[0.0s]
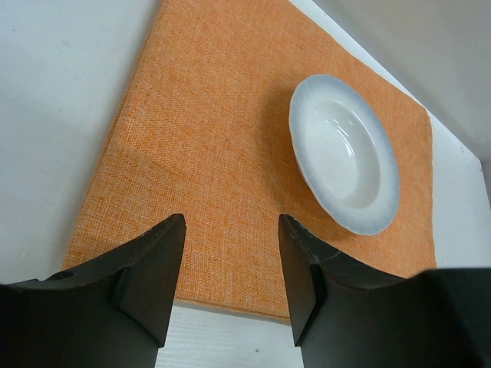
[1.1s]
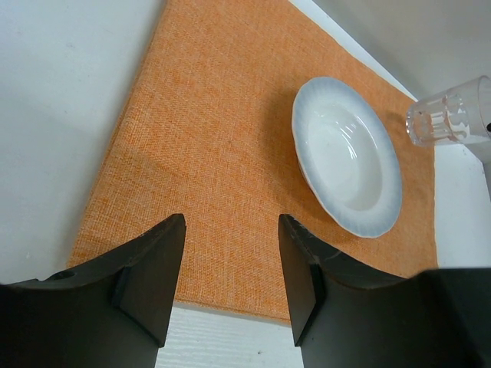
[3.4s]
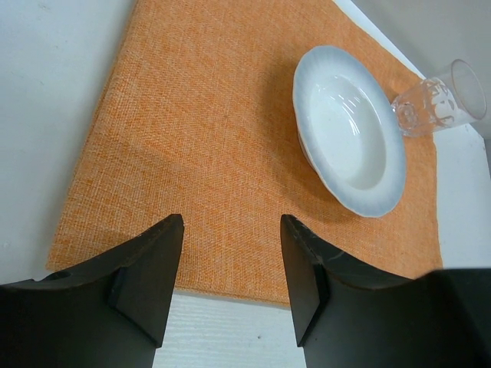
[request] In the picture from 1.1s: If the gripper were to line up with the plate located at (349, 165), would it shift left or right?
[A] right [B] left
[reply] A
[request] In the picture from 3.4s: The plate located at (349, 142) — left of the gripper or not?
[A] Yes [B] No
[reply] B
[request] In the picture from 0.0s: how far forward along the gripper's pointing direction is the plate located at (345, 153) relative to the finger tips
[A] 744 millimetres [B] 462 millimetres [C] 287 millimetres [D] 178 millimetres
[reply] D
